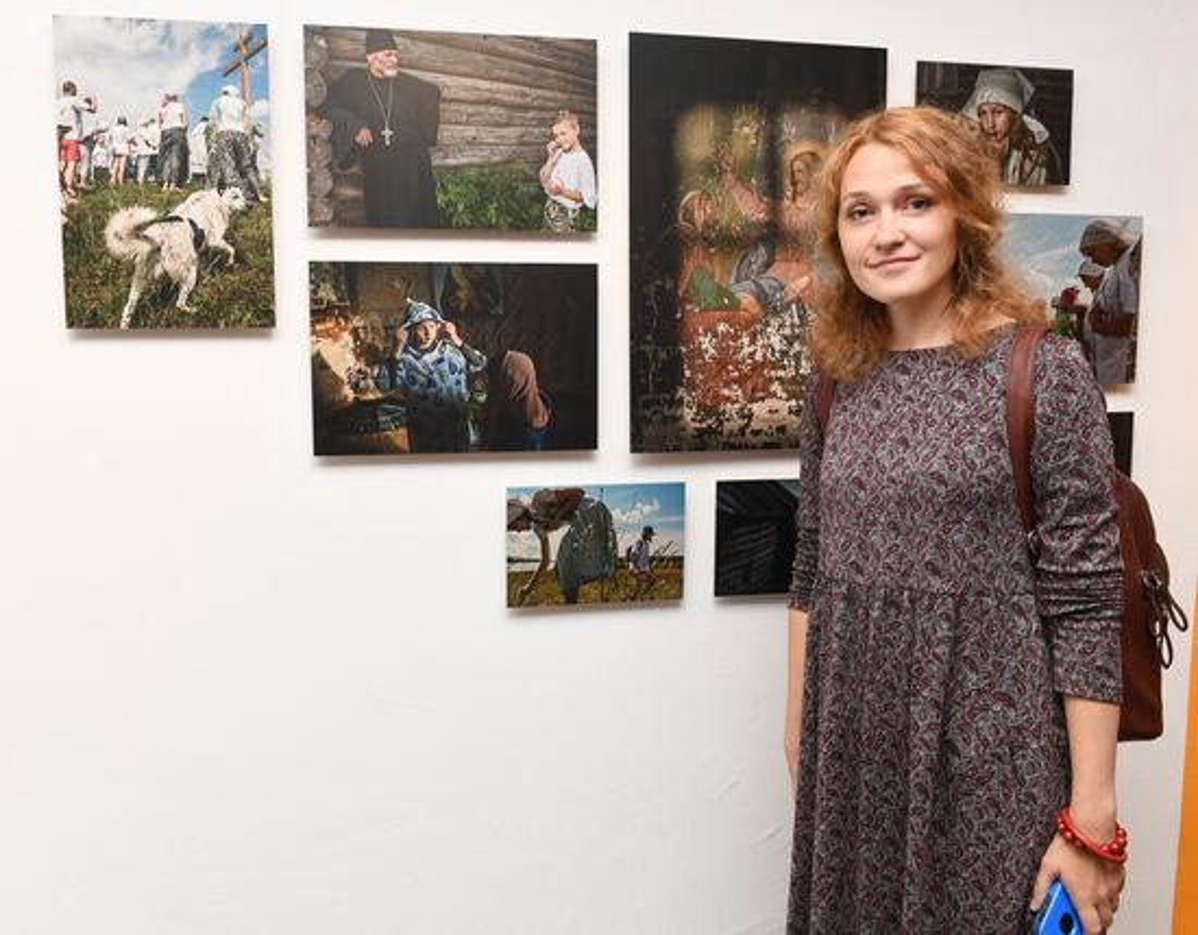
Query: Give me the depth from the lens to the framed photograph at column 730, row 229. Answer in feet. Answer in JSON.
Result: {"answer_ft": 8.2}
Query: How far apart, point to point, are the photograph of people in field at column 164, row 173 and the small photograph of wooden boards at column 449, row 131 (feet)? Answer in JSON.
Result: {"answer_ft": 1.3}
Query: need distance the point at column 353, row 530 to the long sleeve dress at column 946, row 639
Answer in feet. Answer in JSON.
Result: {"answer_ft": 2.9}
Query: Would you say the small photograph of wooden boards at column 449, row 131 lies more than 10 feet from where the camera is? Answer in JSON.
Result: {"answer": false}
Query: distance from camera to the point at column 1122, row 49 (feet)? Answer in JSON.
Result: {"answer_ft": 8.5}
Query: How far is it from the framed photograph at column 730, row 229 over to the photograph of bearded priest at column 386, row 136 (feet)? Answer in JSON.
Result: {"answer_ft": 1.7}
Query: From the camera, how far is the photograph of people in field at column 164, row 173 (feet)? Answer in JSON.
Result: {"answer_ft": 7.6}
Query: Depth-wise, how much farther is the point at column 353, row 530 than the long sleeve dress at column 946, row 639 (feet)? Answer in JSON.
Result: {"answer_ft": 1.2}
